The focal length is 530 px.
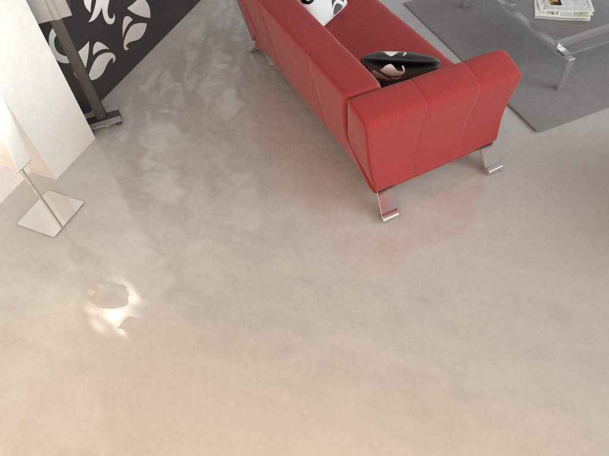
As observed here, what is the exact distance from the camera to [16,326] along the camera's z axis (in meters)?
2.64

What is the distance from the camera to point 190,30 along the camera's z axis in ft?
13.8

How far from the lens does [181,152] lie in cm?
334

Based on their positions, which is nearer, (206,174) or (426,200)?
(426,200)

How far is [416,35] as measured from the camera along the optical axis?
3285 millimetres

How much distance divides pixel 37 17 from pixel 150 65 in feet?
3.67

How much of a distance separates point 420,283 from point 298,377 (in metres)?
0.77

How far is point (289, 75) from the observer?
3.30m

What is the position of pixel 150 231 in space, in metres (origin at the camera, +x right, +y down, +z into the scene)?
(-0.86, 0.02, 2.96)

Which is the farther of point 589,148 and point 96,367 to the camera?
point 589,148

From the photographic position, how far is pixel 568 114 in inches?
131

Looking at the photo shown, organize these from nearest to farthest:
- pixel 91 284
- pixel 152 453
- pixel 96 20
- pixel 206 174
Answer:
pixel 152 453
pixel 91 284
pixel 206 174
pixel 96 20

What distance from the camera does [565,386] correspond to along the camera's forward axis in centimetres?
228

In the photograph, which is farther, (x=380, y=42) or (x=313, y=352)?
(x=380, y=42)

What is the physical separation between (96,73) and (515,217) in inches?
112

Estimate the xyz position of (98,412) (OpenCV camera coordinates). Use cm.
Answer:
(-92, 82, 234)

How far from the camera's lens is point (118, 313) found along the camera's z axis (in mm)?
2652

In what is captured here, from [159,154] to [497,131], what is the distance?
2.04 m

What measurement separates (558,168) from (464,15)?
166cm

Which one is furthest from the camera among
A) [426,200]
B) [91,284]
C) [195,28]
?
[195,28]

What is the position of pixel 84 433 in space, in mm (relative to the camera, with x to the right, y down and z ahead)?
(-958, 896, 2292)

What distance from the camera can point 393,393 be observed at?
7.58 feet

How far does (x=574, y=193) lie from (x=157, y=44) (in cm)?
316
